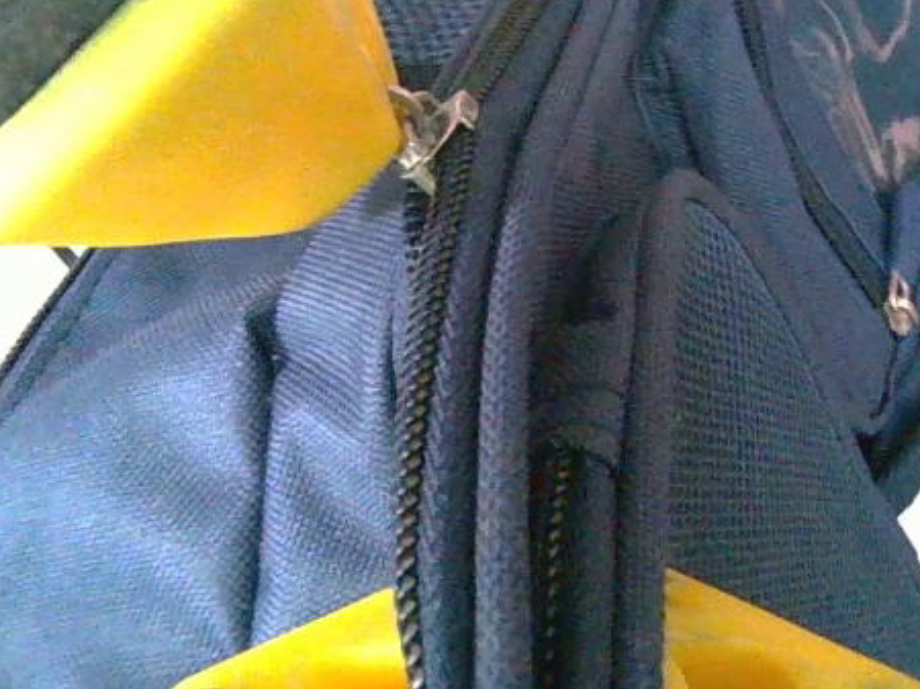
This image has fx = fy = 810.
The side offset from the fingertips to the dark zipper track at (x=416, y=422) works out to 1.2cm to the left.
